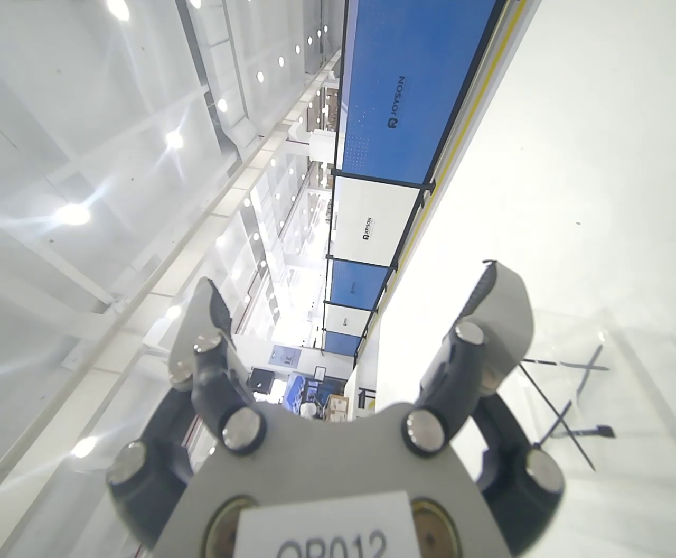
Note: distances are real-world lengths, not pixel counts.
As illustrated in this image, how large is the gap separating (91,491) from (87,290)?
3.087 m

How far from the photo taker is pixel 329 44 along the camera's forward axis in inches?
265.52

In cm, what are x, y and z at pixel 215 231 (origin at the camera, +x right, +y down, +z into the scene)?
(-256.3, -74.3, 484.6)

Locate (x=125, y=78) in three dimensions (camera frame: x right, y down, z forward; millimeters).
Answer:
(-3086, -2692, 3336)

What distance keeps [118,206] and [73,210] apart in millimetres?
543

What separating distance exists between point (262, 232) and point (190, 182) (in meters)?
1.874

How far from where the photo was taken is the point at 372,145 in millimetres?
2328

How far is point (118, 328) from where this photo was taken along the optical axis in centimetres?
398.6

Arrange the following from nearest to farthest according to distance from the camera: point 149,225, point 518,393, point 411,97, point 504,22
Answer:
point 518,393 < point 504,22 < point 411,97 < point 149,225

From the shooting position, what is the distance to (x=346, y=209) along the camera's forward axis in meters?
2.922

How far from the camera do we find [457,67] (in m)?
1.810

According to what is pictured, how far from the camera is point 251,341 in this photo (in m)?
6.060

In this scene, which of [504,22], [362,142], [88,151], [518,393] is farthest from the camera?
[88,151]

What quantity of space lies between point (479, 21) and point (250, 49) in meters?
5.050

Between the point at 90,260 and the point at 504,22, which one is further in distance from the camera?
the point at 90,260

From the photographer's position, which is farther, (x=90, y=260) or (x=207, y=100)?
(x=207, y=100)

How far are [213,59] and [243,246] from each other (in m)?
3.663

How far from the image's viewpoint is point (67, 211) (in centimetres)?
323.3

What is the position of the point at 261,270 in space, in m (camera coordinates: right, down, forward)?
(-2.205, 0.094, 6.616)

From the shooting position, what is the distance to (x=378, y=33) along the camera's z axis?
1.706m

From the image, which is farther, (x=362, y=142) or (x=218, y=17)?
(x=218, y=17)

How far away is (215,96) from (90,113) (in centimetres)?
213.3

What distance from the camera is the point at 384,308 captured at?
388.6cm
